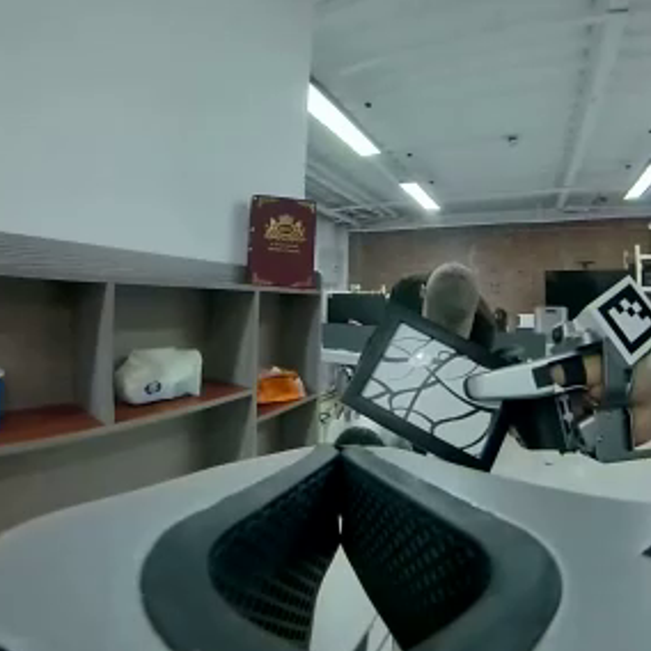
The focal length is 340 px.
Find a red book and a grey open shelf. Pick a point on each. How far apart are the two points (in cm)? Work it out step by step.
Red book: at (278, 239), depth ≈ 83.4 cm
Grey open shelf: at (97, 363), depth ≈ 43.9 cm
Gap across the image ≈ 30.1 cm
Depth gap = 83.4 − 43.9 = 39.5 cm
Distance = √(gap across the image² + depth gap²) = √(30.1² + 39.5²) = 49.7 cm
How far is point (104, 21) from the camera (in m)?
0.50
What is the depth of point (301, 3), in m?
1.09
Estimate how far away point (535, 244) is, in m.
4.32
